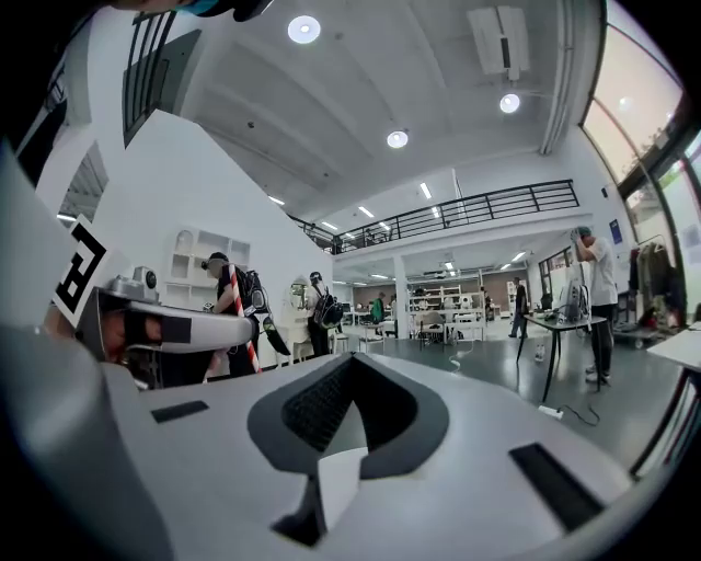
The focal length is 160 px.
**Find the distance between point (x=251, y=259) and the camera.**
~2.17m

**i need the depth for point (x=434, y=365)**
~2.43m

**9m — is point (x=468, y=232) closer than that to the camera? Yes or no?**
yes

